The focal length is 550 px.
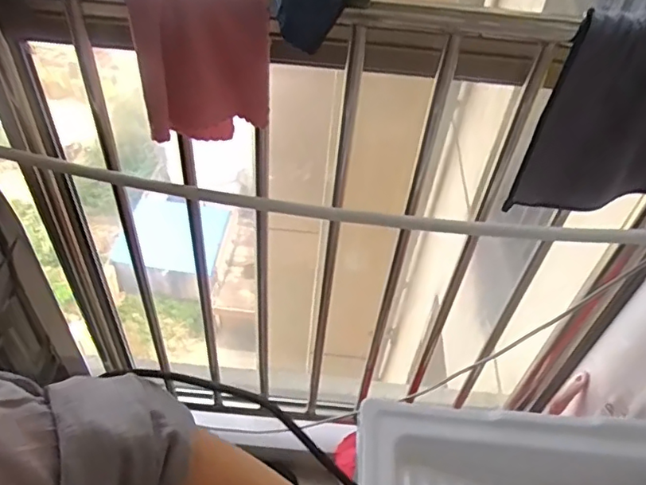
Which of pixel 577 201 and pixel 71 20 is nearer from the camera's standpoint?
pixel 71 20

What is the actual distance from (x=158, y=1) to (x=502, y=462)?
2.369 ft

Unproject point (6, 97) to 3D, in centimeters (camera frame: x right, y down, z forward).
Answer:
(-48.9, -22.1, 87.2)

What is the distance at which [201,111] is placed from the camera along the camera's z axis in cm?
73.0

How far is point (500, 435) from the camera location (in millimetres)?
740

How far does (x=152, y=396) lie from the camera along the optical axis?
1.017ft

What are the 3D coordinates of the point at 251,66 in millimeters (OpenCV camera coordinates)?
(-89, -214, 703)

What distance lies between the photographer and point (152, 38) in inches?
25.79

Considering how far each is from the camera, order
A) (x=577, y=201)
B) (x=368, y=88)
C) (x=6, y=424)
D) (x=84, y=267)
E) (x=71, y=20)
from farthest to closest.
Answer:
(x=368, y=88), (x=84, y=267), (x=577, y=201), (x=71, y=20), (x=6, y=424)

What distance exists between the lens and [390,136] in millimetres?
1327

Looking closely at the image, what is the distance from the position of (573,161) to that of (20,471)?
0.758m

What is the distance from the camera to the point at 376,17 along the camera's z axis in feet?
2.189

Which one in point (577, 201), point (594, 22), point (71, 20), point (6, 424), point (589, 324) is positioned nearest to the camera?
point (6, 424)

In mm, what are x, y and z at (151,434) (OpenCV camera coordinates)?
(-93, 104, 289)

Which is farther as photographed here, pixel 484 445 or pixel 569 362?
pixel 569 362

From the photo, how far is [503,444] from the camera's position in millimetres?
737

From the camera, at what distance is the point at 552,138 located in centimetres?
75.9

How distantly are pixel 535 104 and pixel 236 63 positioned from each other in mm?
391

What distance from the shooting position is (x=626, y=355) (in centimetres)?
110.8

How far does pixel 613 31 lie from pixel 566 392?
31.83 inches

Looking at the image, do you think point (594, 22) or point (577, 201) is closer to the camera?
point (594, 22)

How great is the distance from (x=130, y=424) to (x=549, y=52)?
64.6cm

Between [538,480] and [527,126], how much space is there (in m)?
0.500
